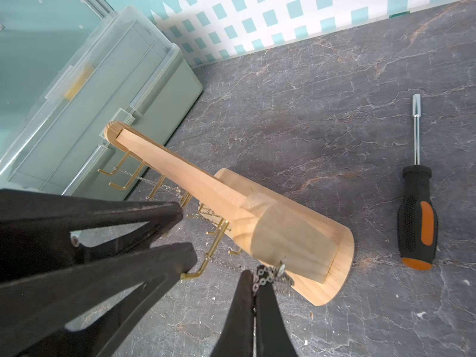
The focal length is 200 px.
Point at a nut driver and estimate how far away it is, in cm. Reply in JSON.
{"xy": [416, 197], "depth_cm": 20.2}
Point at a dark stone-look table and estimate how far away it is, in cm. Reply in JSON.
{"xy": [343, 92], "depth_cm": 32.8}
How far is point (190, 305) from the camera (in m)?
0.301
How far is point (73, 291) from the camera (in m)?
0.070
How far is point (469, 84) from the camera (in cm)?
24.4
